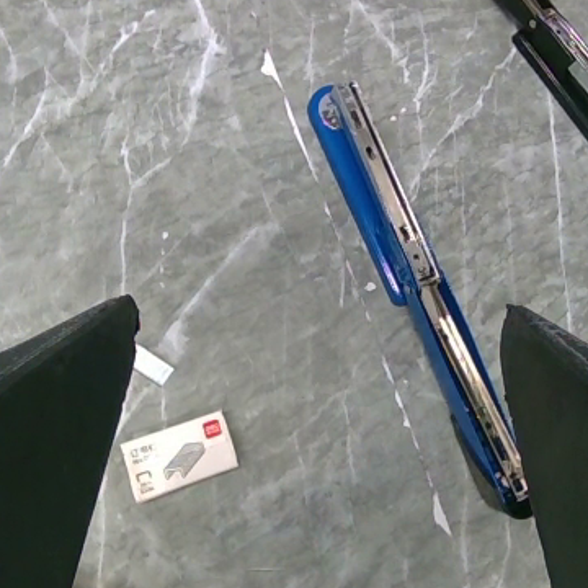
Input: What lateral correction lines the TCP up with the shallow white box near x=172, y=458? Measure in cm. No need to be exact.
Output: Close to 8 centimeters to the left.
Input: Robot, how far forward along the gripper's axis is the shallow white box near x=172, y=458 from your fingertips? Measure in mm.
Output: That'd be 40 millimeters.
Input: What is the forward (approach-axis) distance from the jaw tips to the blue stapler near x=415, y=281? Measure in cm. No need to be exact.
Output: Roughly 14 centimeters.
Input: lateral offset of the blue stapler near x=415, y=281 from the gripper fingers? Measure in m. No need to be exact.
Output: About 0.05 meters to the right.
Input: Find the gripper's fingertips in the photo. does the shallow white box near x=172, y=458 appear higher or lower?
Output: In the photo, the shallow white box near x=172, y=458 appears lower than the gripper's fingertips.
